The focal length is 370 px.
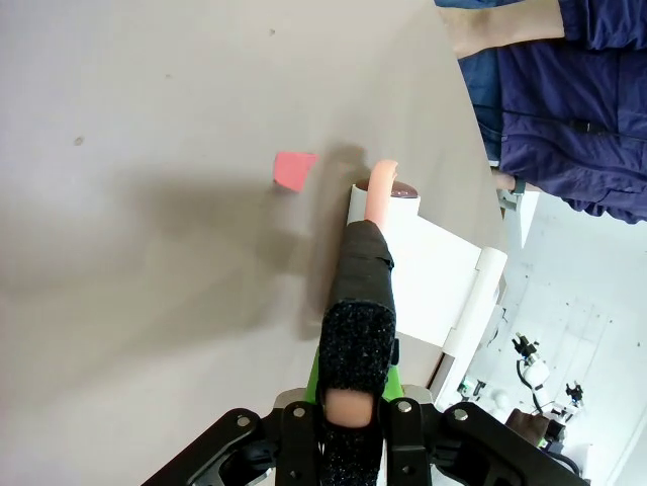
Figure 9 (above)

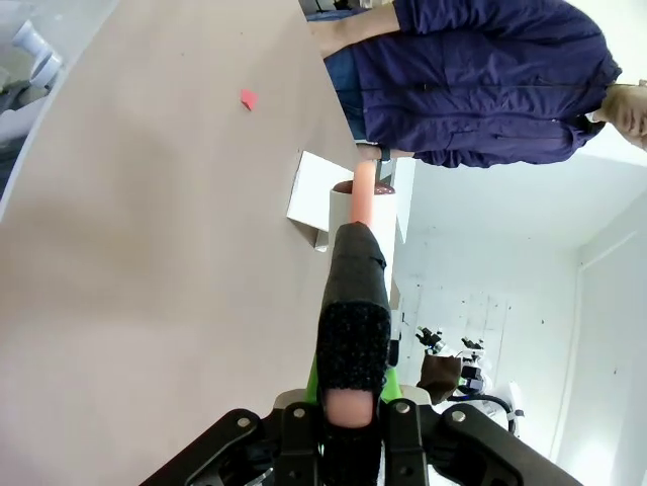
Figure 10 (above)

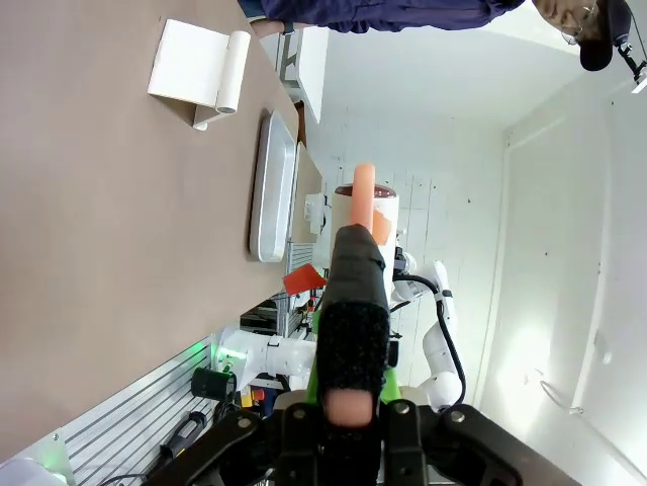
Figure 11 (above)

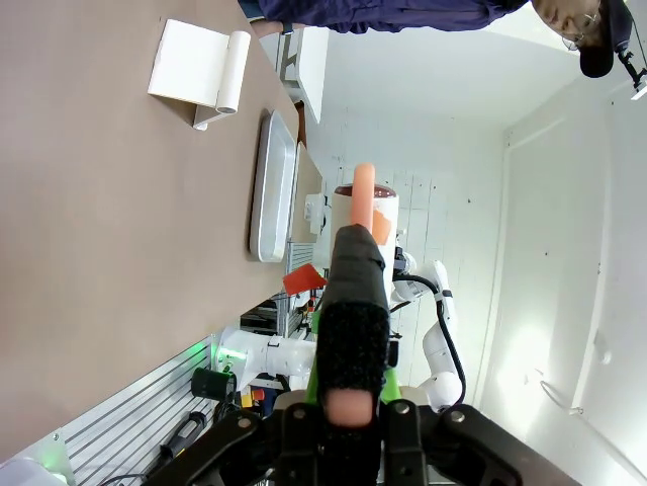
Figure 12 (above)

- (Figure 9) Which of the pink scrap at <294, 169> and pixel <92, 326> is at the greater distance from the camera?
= pink scrap at <294, 169>
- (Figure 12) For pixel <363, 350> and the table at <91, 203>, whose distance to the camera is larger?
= table at <91, 203>
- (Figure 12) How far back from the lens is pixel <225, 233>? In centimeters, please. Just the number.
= 66.8
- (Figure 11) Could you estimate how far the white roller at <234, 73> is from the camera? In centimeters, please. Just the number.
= 39.8
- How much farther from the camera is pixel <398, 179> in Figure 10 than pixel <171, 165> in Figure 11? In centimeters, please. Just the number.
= 103.1
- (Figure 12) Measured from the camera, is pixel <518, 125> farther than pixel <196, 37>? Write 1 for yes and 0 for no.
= 1
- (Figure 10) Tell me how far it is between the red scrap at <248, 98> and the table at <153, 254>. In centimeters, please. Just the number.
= 19.1
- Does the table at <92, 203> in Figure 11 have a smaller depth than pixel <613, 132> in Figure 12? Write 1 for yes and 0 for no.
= 1
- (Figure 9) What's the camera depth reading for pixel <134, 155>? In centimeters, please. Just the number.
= 11.7
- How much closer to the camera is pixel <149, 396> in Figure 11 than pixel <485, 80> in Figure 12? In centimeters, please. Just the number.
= 226.4
